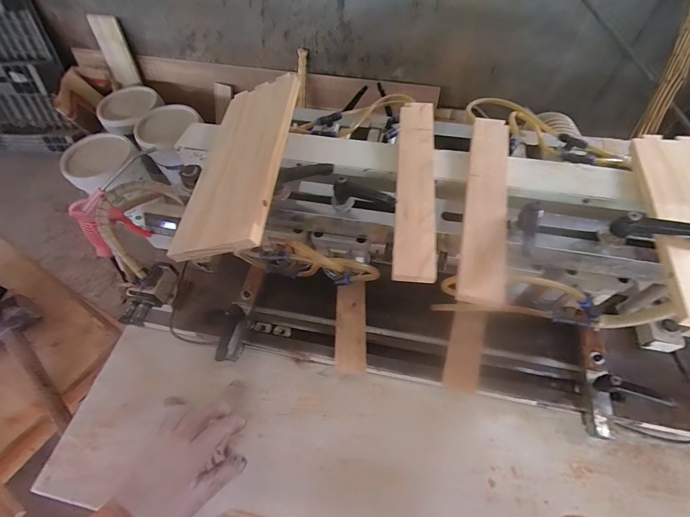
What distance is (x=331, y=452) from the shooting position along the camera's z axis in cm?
46.8

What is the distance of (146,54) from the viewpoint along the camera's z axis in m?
1.654

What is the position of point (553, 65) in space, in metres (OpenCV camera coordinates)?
(0.969, -0.897, 1.508)

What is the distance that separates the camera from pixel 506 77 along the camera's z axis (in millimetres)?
1563

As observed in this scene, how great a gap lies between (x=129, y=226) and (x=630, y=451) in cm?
80.9

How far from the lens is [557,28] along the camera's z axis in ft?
4.622

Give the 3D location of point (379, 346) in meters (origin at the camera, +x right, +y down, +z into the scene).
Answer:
(0.055, 0.137, 0.517)

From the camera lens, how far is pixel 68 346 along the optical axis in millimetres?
590

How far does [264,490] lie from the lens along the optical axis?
44.3cm

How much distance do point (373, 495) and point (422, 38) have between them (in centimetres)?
169.3

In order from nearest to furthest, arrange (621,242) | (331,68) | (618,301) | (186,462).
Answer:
(186,462)
(621,242)
(618,301)
(331,68)

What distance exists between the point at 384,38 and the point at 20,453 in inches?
71.48

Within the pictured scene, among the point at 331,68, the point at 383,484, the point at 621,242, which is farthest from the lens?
the point at 331,68

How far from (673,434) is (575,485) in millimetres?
160

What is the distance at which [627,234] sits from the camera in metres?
0.377

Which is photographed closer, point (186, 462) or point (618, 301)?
point (186, 462)

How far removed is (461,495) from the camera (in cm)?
43.6

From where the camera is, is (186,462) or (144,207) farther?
(144,207)

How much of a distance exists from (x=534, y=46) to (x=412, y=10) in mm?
577

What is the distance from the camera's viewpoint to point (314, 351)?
1.746ft

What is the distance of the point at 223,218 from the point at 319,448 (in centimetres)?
34.3

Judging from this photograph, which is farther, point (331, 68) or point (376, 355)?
point (331, 68)

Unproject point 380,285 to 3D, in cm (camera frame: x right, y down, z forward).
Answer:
(6.1, 4.7, 56.1)
